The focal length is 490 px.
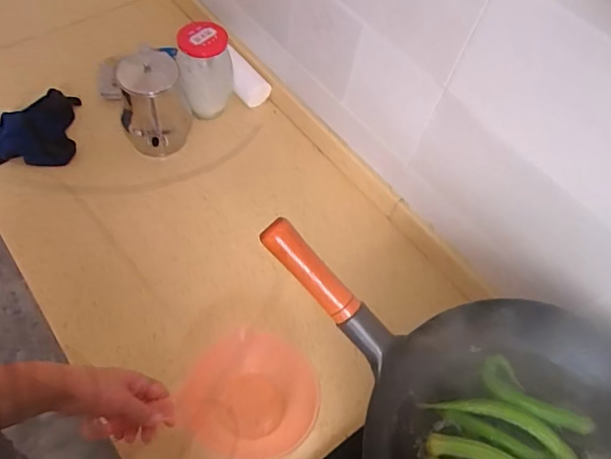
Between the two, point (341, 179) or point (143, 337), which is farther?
point (341, 179)

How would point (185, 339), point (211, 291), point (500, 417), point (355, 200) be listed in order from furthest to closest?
point (355, 200) → point (211, 291) → point (185, 339) → point (500, 417)

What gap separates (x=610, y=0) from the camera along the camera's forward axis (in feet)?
1.51

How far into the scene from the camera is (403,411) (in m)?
0.56

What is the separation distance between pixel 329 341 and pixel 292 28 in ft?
1.90

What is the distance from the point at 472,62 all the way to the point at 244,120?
487mm

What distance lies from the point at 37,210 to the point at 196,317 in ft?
1.18

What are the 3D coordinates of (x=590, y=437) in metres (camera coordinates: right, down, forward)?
(0.323, 0.237, 0.579)

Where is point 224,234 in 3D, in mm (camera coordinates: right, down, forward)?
(-137, 8, 815)

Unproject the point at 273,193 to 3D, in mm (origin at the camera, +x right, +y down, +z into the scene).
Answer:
(-56, -63, 855)

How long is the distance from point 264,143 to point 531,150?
0.49m

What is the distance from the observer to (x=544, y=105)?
562mm

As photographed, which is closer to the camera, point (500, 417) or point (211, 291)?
point (500, 417)

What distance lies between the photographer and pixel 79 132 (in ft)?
3.00

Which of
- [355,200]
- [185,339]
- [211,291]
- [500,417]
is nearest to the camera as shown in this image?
[500,417]

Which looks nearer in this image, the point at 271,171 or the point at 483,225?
the point at 483,225

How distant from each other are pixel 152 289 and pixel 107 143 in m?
0.33

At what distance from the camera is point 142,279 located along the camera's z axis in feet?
2.56

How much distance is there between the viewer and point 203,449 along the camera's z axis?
61.8cm

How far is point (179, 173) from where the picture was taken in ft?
2.96

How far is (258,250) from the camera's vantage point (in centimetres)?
80.2

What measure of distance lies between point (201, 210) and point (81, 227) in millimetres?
210

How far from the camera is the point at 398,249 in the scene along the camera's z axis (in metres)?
0.85
